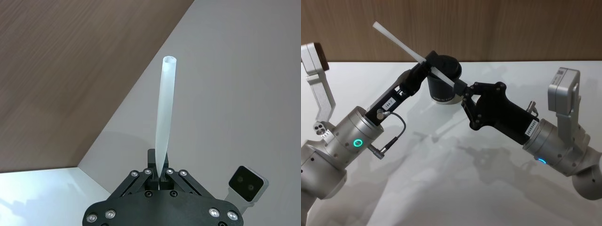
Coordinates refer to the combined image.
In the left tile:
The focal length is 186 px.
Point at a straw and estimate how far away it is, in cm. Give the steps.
Pixel: (164, 117)
Opposite edges: (158, 176), (169, 56)
Size in the image = sqrt((169 - 158)**2 + (176 - 56)**2) = 121 px
Actual size ~ 10.3 cm
Distance from the camera = focal length * actual size / size in the image = 186 * 10.3 / 121 = 15.8 cm
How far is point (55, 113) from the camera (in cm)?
50.6
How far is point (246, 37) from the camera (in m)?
0.706
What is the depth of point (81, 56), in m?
0.473
